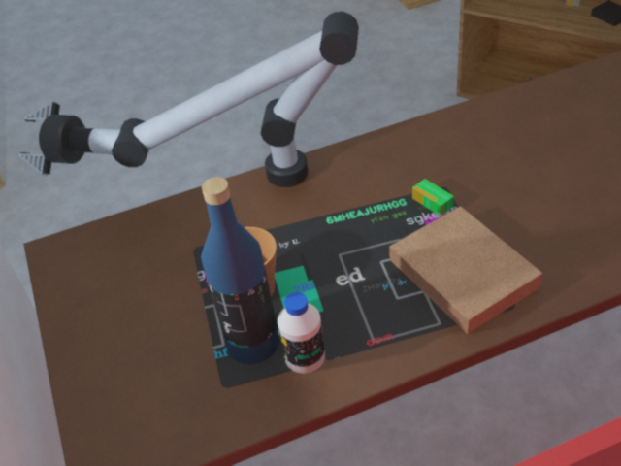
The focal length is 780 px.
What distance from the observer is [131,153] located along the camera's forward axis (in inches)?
50.65

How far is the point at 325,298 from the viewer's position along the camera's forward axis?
1172 millimetres

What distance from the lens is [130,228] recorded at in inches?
52.04

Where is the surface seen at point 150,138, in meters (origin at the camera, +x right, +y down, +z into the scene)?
(-0.257, -0.153, 1.277)

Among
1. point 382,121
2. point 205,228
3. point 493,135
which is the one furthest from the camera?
point 382,121

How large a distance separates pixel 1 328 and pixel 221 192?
422mm

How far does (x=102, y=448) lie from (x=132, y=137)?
49.9 cm

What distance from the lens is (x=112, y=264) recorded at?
4.155ft

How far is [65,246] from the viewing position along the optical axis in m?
1.307

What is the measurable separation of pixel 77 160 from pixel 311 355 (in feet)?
1.889

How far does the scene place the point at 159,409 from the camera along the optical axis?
41.92 inches

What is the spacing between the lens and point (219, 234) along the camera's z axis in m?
0.951

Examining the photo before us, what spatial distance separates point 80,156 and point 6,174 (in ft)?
4.366

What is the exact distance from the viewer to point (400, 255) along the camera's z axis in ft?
3.855

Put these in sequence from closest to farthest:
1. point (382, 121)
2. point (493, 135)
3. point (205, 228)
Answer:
1. point (205, 228)
2. point (493, 135)
3. point (382, 121)

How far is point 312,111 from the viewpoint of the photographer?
2.648 m

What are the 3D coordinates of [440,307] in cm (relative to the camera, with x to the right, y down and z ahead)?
(18.9, 10.8, 113.7)

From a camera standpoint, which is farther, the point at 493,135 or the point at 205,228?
the point at 493,135

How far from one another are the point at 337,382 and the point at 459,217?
337 mm

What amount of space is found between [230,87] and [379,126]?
1.386m

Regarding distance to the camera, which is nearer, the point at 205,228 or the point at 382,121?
the point at 205,228

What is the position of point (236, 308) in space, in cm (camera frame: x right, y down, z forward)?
(-9.5, 9.7, 101.4)
